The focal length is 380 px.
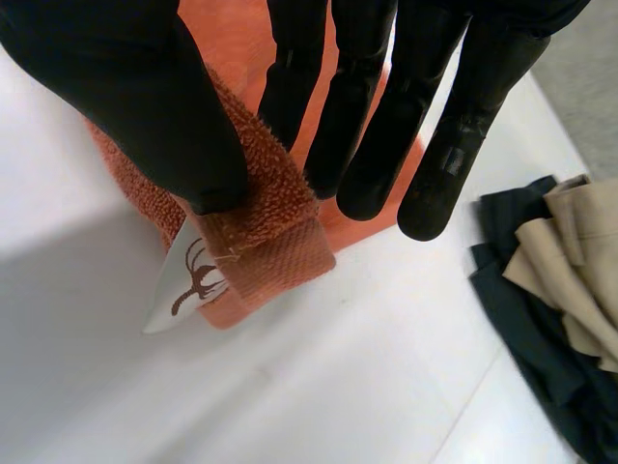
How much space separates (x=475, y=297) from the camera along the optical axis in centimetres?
33.4

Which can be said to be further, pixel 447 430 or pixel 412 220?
pixel 447 430

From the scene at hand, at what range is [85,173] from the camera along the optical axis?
7.59 inches

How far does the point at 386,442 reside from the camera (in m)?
0.239

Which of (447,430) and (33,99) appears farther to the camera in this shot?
(447,430)

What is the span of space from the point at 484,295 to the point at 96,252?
0.300 m

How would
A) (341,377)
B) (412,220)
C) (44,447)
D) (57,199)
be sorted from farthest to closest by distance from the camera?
(341,377) > (57,199) > (44,447) > (412,220)

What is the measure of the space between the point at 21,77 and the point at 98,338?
0.138 metres

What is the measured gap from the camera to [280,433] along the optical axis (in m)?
0.205

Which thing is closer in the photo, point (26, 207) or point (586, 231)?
point (26, 207)

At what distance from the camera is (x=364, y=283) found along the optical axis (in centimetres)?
27.0

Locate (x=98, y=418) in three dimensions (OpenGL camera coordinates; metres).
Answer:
(-0.091, -0.082, -0.164)

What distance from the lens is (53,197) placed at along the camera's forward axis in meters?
0.182

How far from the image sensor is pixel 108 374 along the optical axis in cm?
17.1

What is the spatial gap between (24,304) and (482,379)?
0.314 metres

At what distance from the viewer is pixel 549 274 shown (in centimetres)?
28.8

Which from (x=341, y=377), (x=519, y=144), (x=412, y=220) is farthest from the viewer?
(x=519, y=144)

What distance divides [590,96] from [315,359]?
62.2cm

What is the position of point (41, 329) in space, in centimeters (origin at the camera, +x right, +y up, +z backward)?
(-11.5, -4.3, -16.3)

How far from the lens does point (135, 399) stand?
0.174 meters

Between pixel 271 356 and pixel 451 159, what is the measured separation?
0.151 meters

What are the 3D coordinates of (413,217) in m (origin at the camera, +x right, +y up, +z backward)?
(0.033, 0.004, -0.118)
